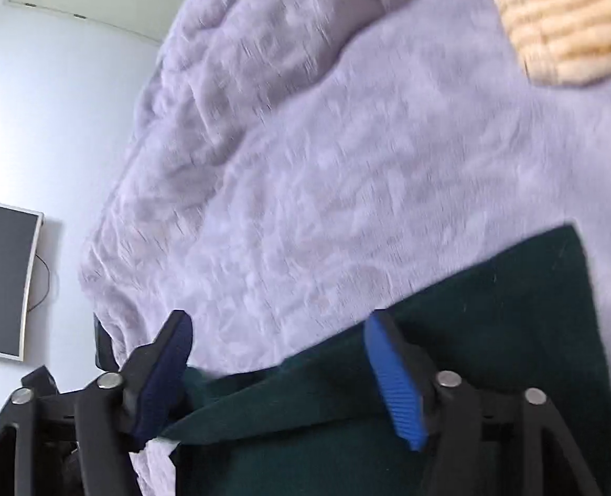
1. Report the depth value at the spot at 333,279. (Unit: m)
0.228 metres.
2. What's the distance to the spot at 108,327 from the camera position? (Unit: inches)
19.8 inches.
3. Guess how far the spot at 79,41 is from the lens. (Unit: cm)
156.8 centimetres.
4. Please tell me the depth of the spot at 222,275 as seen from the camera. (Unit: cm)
34.3 centimetres.
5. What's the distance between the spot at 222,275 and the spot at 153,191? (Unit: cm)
17.6 centimetres.
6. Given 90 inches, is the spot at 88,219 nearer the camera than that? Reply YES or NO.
YES.
